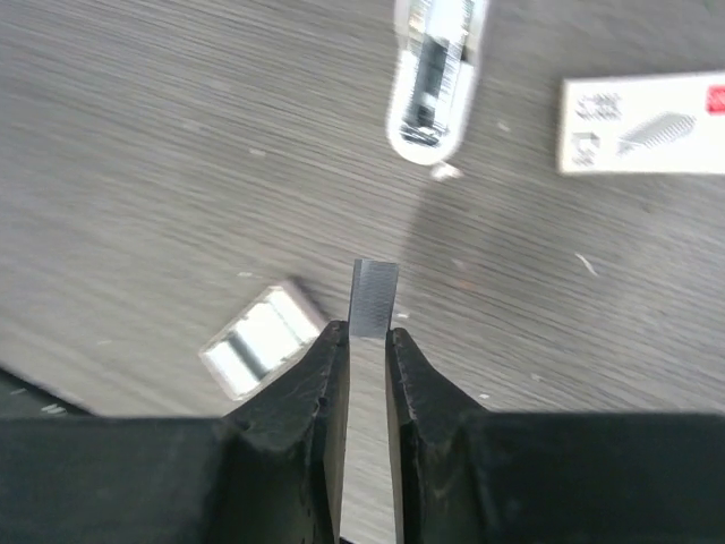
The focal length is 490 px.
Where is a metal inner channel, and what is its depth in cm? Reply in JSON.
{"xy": [433, 79], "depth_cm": 17.4}
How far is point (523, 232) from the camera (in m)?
0.192
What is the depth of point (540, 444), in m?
0.033
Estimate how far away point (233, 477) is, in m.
0.041
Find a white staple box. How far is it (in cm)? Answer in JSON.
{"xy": [656, 122], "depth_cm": 15.6}
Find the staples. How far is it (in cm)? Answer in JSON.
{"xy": [373, 297], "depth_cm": 14.0}
